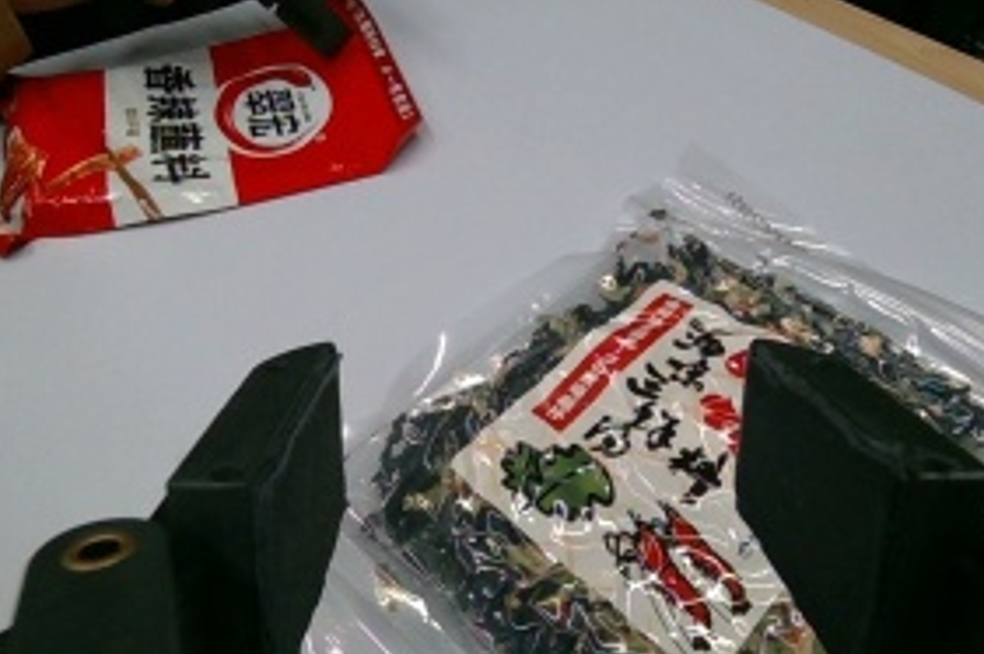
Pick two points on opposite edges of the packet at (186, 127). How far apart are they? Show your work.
Real size ≈ 20.6 cm
Endpoints: (1, 179), (396, 69)
Size in the image = sqrt((396 - 1)^2 + (179 - 69)^2) = 410 px
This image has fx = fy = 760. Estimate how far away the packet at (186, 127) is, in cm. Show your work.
Depth = focal length * real size / size in the image = 760 * 20.6 / 410 = 38.2 cm
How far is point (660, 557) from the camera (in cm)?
22.1
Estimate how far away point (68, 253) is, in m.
0.352
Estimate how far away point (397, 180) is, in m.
0.375
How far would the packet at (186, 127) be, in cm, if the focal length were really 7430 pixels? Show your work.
Depth = focal length * real size / size in the image = 7430 * 20.6 / 410 = 373.3 cm
